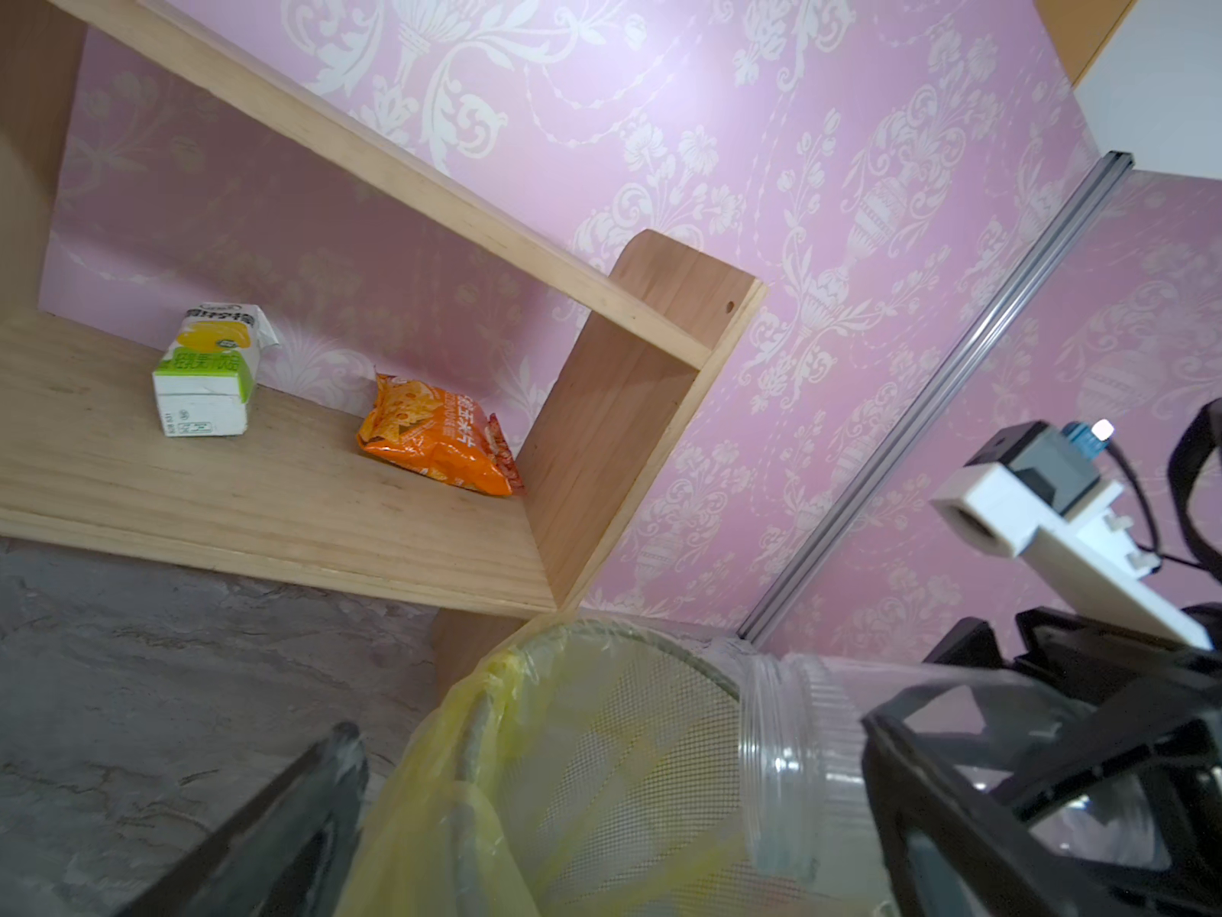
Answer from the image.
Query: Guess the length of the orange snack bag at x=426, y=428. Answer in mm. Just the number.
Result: 136
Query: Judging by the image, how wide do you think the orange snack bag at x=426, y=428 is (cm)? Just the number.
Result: 7.9
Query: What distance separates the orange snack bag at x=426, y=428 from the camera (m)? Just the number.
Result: 0.430
